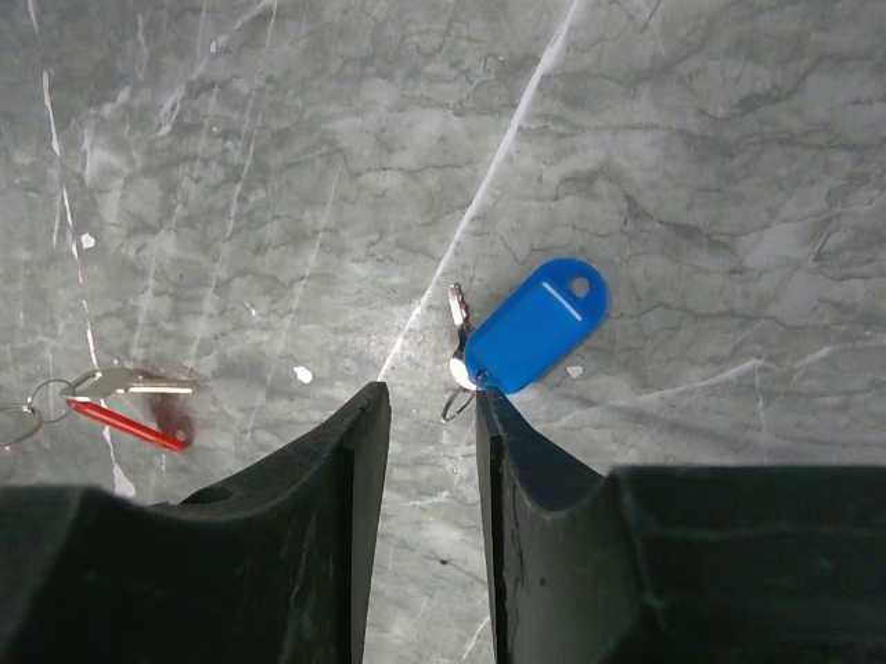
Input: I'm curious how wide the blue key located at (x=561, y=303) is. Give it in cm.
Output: 2.2
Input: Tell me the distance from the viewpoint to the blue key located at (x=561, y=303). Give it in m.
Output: 0.145
